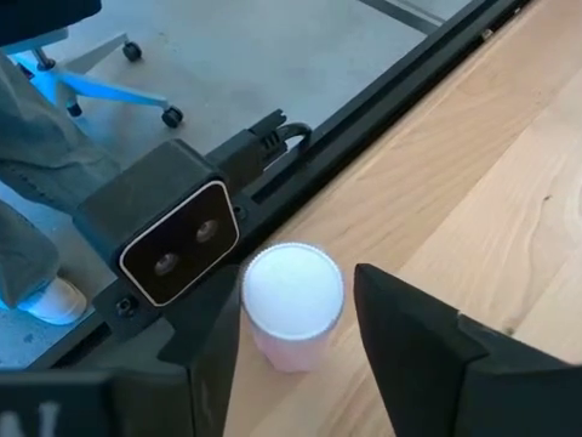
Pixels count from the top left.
### What's the z-distance of the white cap located at column 294, row 302 from the camera, in m? Answer in a sentence.
The depth of the white cap located at column 294, row 302 is 0.101 m.

### how far away is point column 91, row 155 from the white cap located at column 294, row 302
Measure in m. Answer in a sentence.
The distance of the white cap located at column 294, row 302 from point column 91, row 155 is about 1.001 m.

### Say the depth of point column 73, row 94. Measure in m. Answer in a sentence.
By my estimate, point column 73, row 94 is 1.227 m from the camera.

### Depth estimate for point column 91, row 155, please. Measure in m. Answer in a sentence.
By my estimate, point column 91, row 155 is 0.952 m from the camera.

### How far from the camera would you say point column 302, row 408 is, in m? Answer in a sentence.
Point column 302, row 408 has a depth from the camera of 0.144 m.

### What's the z-distance of point column 7, row 117 from the camera, in m? Answer in a sentence.
Point column 7, row 117 appears at a camera distance of 0.724 m.

### Between point column 302, row 408 and point column 61, row 233, how far is it, in m? Reply in plain English.
Straight-line distance, point column 61, row 233 to point column 302, row 408: 1.162 m.

### Quick one: point column 511, row 251 nearer the lens than point column 61, row 233? True or false?
True

